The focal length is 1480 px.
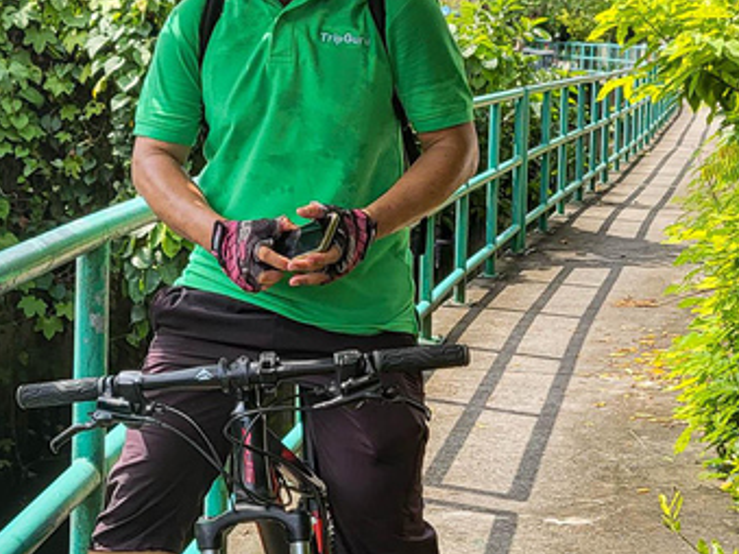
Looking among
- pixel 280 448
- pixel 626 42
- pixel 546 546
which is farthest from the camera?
pixel 626 42

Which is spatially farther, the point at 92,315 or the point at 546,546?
the point at 546,546

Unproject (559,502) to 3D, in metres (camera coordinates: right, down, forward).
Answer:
(0.67, 0.80, 5.33)

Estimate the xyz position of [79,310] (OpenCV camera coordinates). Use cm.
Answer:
(-60, 7, 305)

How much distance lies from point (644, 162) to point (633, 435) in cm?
1446

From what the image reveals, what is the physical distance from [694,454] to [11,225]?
199 inches

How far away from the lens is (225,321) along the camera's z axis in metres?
2.61

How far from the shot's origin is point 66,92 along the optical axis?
8872mm

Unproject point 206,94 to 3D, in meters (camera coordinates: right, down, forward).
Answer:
(-0.30, -0.33, 2.68)

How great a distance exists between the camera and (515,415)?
6.45 m

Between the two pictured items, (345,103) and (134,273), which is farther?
(134,273)

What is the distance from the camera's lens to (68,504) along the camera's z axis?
287 cm

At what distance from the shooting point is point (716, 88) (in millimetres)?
5640

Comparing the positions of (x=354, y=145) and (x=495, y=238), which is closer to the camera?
(x=354, y=145)

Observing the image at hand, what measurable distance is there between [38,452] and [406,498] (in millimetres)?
8195

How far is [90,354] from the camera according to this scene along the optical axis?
303cm

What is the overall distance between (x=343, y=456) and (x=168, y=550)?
337 millimetres

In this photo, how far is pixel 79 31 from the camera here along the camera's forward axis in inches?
341

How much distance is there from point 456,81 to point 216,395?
27.9 inches

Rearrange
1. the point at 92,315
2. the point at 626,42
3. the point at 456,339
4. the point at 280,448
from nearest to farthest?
the point at 280,448 → the point at 92,315 → the point at 626,42 → the point at 456,339

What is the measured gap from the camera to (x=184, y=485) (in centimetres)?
250

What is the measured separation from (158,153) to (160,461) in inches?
23.3

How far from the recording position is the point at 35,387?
2.17 m
